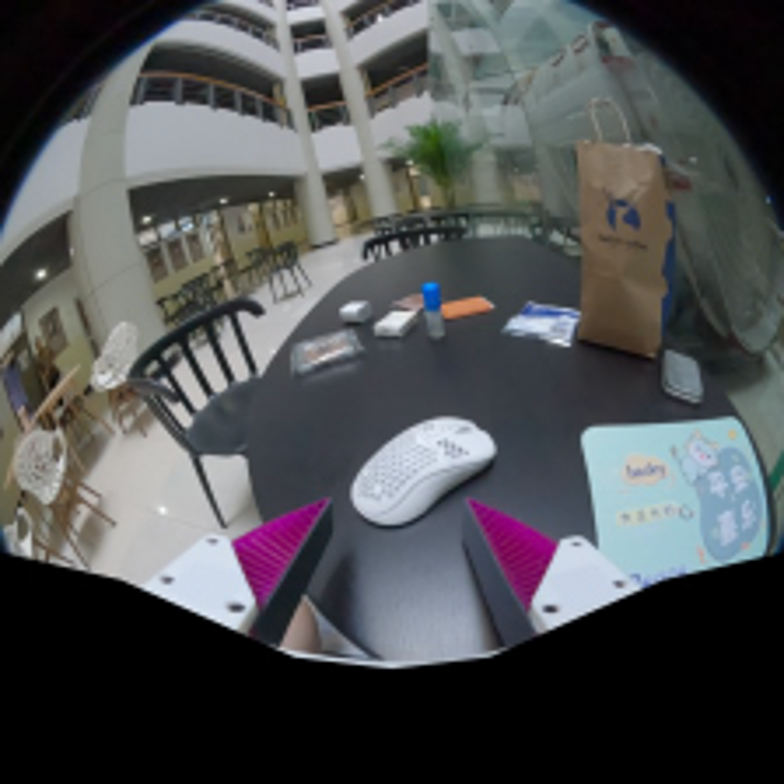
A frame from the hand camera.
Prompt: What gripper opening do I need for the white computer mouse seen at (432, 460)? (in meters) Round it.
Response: 0.05

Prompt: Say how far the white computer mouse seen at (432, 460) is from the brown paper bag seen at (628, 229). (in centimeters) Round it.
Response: 34

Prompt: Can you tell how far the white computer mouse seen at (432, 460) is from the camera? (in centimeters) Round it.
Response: 22

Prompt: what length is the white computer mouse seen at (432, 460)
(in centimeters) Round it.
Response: 11

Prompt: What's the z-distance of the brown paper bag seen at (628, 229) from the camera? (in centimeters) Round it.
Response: 23

